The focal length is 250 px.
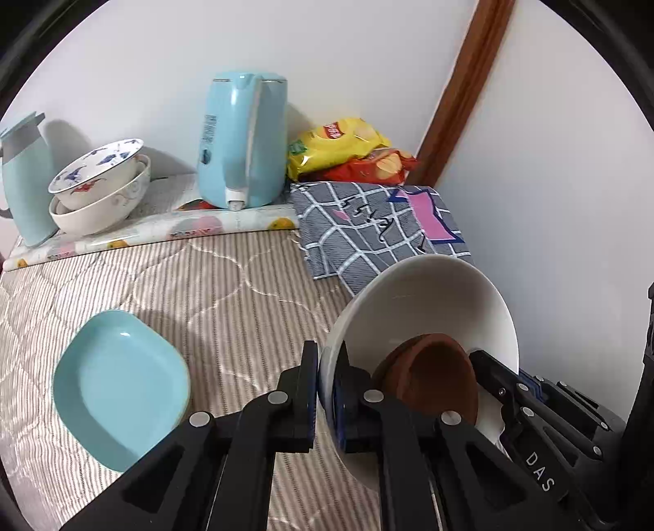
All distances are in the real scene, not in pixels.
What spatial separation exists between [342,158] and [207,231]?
0.243m

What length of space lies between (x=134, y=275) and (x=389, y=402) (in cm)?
32.9

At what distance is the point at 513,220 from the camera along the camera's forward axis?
14.69 inches

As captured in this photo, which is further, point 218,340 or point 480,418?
point 218,340

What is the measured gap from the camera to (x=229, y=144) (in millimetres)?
223

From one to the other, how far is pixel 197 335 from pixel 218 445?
204 mm

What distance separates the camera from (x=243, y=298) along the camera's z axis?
0.919 ft

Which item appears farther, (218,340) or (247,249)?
(247,249)

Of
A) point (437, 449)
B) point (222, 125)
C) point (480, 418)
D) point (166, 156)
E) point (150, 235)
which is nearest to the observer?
point (437, 449)

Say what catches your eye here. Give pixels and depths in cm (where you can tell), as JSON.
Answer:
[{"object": "striped bed cover", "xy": [245, 294], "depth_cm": 28.4}, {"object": "folded grey checked cloth", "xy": [380, 229], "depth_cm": 34.1}, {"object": "light blue square plate", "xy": [121, 392], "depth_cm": 16.9}, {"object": "pale blue flask", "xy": [25, 184]}, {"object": "pale blue kettle", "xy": [241, 143], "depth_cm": 22.7}]

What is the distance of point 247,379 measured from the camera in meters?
0.228

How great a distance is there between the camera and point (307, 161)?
1.227ft

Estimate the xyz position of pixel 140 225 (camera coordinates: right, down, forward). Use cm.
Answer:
(-25.5, -8.2, 27.7)

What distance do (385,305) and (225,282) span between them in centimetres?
21.8

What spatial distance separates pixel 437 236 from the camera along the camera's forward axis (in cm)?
36.7

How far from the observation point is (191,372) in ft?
0.708

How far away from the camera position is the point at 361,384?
0.084m

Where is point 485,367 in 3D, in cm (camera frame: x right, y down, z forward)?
(9.6, 4.9, 12.0)
